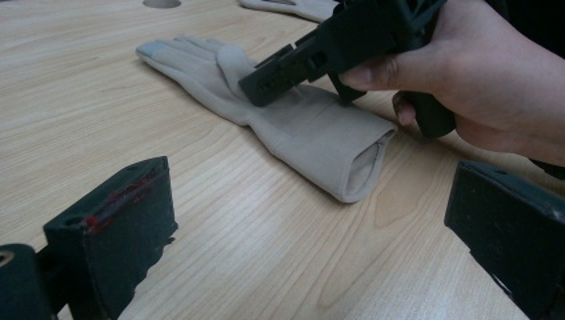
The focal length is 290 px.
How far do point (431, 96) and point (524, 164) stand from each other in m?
0.11

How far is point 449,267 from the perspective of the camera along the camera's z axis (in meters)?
0.15

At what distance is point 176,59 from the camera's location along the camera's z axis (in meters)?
0.25

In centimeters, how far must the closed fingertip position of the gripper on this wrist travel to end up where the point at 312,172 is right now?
6.6

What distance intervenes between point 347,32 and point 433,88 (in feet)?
0.21

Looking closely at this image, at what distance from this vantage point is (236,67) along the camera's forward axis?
230 mm

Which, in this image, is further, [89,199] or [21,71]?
[21,71]

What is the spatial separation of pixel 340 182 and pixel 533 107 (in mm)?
113

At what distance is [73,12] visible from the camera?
337 millimetres

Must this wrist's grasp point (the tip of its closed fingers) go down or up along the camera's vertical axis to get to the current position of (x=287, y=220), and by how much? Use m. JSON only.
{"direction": "down", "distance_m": 0.026}

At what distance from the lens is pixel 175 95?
0.783 ft

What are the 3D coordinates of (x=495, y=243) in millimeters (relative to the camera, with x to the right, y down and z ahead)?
(55, 21, 74)

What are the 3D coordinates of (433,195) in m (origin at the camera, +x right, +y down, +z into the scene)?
(0.099, 0.023, 0.189)

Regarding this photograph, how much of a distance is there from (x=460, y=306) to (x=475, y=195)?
9.1 cm

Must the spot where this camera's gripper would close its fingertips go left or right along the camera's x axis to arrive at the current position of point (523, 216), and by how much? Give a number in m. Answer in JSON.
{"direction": "right", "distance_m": 0.046}

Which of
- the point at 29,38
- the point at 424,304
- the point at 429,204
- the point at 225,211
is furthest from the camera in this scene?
the point at 29,38

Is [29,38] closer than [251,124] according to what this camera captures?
No

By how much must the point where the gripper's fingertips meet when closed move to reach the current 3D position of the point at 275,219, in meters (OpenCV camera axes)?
(-0.014, 0.026, 0.048)

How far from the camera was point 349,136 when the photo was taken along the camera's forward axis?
0.629 feet

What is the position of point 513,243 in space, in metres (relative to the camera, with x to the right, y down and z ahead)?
(0.056, 0.020, 0.069)

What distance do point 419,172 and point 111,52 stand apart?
29.6 cm

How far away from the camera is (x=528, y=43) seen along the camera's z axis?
6.29 inches

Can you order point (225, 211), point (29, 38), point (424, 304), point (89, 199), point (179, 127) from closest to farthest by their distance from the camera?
point (89, 199) → point (424, 304) → point (225, 211) → point (179, 127) → point (29, 38)

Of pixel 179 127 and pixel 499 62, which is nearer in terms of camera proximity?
pixel 499 62

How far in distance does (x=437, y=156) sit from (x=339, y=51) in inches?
4.62

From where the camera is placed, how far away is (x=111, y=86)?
237 millimetres

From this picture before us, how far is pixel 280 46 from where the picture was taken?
33.3cm
